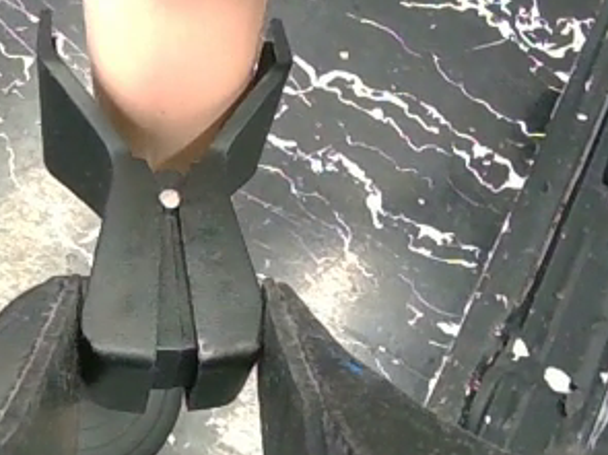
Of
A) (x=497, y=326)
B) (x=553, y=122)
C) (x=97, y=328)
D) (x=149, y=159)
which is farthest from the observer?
(x=553, y=122)

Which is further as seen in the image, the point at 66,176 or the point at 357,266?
the point at 357,266

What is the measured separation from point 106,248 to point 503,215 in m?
0.412

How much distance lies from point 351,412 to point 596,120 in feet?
1.682

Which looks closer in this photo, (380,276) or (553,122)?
(380,276)

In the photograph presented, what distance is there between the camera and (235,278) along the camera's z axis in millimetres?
138

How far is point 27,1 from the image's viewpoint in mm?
452

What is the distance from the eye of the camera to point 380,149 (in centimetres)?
50.2

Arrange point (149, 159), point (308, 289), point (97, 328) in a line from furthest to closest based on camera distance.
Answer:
point (308, 289)
point (149, 159)
point (97, 328)

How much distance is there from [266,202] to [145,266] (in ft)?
1.104

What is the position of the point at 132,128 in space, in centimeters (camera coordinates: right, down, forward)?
(-3.4, -1.9, 15.6)

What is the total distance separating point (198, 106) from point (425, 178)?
0.369 metres

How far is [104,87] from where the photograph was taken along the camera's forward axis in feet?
0.495

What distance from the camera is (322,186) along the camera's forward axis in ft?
1.593

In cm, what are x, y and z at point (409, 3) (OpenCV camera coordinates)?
(6.7, -14.5, 53.1)

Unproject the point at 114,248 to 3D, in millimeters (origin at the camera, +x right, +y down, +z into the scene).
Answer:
(-33, 4, 138)

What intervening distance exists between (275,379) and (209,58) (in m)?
0.056

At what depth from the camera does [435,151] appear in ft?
1.686

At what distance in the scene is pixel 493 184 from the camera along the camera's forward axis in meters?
0.521

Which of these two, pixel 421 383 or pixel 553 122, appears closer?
pixel 421 383

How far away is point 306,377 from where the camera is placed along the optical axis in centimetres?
9.9

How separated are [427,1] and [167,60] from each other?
42.8cm

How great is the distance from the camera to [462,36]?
21.18 inches
